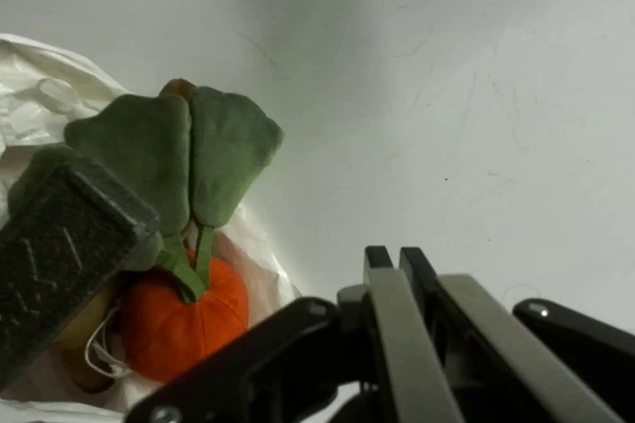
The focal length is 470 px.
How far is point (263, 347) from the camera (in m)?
0.10
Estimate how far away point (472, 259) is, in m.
0.32
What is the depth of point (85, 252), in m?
0.21
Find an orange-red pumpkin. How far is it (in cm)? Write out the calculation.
Position in the image: (173, 330)
Endpoints: (124, 350), (237, 274)
Size in pixels = √((237 - 124)² + (350 - 274)²) = 136 px
Physical size ≈ 7.7 cm
Depth = focal length · physical size / size in pixels = 470 · 7.7 / 136 = 26.6 cm
